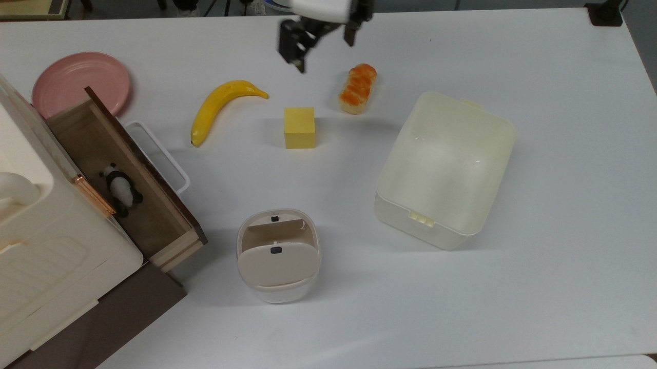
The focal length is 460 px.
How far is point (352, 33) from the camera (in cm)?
68.6
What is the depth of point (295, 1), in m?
0.50
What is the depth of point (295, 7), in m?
0.50
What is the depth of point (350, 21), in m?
0.64
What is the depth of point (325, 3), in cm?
49.5
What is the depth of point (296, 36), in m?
0.60
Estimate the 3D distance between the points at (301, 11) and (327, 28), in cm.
11.6
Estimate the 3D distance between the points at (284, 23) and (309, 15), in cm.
9.9
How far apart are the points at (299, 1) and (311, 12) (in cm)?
1.6
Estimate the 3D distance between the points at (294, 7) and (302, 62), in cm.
16.5
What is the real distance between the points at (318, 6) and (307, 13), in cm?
1.6
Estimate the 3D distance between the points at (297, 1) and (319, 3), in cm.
2.4
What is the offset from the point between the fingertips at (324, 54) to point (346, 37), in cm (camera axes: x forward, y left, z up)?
0.3, -3.4, 2.7
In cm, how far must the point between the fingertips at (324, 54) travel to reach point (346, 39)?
4.4
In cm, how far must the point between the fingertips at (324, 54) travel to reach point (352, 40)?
4.8
